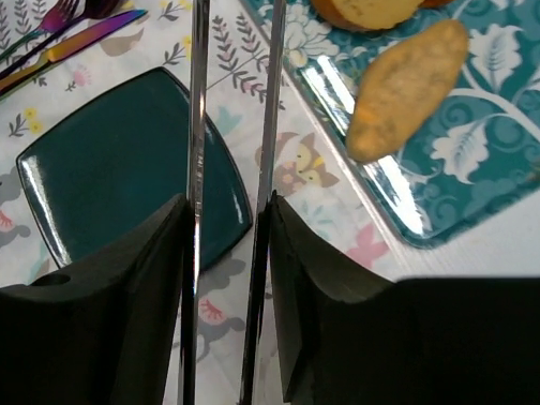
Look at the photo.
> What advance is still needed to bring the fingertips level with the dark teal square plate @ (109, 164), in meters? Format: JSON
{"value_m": 0.157}
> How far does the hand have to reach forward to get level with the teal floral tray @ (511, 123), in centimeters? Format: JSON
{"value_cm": 16.0}
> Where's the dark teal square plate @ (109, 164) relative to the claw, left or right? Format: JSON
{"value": "left"}
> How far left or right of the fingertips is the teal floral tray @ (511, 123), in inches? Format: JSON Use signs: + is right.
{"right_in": 8.9}
